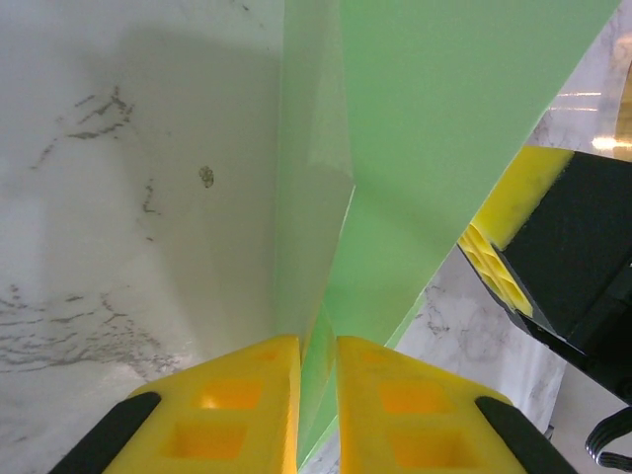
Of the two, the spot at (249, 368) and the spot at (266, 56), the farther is the spot at (266, 56).
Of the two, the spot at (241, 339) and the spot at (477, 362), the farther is the spot at (477, 362).
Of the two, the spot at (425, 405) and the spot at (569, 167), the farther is the spot at (569, 167).
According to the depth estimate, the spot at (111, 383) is 90 millimetres from the camera.
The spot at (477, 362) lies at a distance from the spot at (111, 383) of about 253 millimetres.
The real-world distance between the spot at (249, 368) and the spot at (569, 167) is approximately 104 millimetres.
